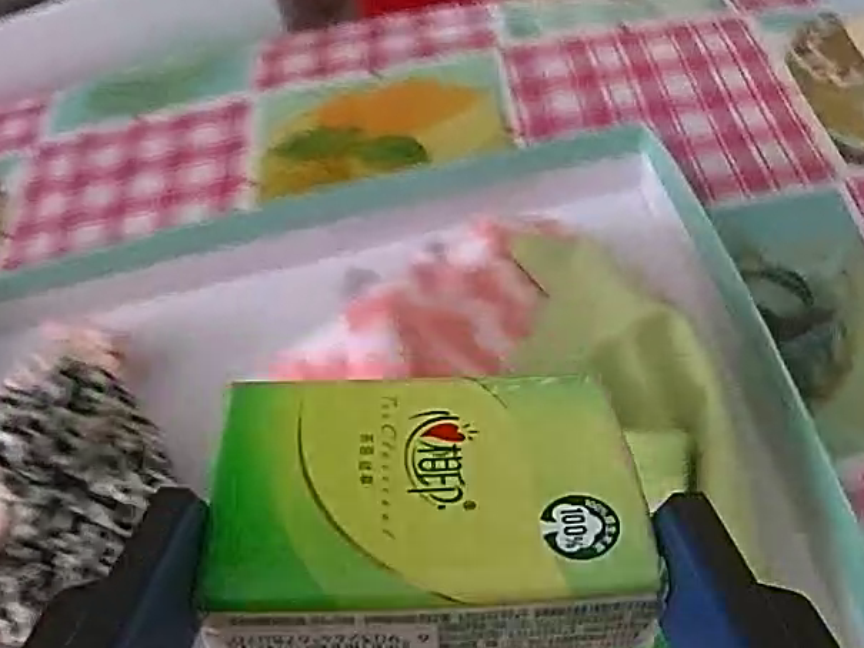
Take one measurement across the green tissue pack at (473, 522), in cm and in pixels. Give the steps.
Physical span ≈ 5.9 cm
Edge pixels: (208, 529), (648, 519)
Apparent span = √((648 - 208)² + (529 - 519)²) = 440 px
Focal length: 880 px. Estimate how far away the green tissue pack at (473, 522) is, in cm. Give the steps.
Depth = focal length · physical span / apparent span = 880 · 5.9 / 440 = 11.8 cm
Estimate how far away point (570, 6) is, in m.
0.435
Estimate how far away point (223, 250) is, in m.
0.328
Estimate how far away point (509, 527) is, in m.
0.111
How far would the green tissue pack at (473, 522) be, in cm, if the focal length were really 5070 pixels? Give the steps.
Depth = focal length · physical span / apparent span = 5070 · 5.9 / 440 = 68.0 cm
